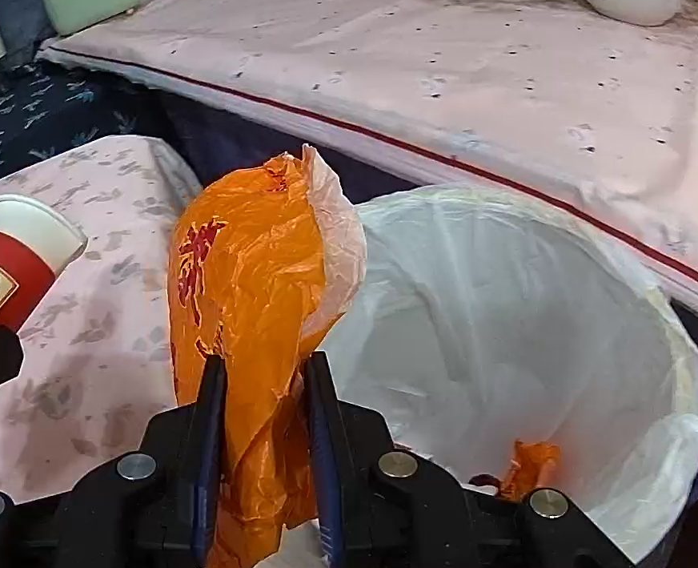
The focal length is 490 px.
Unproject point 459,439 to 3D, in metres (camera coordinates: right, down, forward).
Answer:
(0.099, 0.136, 0.416)

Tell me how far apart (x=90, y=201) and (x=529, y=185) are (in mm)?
337

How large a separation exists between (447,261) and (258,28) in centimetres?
43.3

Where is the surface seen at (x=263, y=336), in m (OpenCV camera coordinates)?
(-0.018, 0.011, 0.103)

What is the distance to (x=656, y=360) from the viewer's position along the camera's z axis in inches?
8.53

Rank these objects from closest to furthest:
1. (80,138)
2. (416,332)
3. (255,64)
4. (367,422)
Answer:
(367,422), (416,332), (255,64), (80,138)

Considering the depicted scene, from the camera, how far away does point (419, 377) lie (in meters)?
0.407

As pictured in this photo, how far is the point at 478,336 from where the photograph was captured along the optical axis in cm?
36.0

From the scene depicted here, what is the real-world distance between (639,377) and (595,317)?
5.1 cm

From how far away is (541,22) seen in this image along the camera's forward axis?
485mm

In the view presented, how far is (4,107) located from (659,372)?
1037mm

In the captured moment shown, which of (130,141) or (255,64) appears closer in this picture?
(255,64)

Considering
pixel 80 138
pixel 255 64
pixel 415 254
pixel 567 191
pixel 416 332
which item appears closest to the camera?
pixel 567 191

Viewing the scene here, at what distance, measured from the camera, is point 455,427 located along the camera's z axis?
418 millimetres

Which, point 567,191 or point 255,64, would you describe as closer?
point 567,191

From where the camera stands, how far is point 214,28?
23.57 inches

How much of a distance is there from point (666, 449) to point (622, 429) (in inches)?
3.45

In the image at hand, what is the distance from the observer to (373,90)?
364 mm

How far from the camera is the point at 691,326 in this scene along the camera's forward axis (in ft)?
0.784

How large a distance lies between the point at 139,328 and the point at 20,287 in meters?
0.119

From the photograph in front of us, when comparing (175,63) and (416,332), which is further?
(175,63)

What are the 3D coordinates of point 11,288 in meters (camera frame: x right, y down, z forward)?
(-0.119, 0.004, 0.147)

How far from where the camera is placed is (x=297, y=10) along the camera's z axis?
604 millimetres
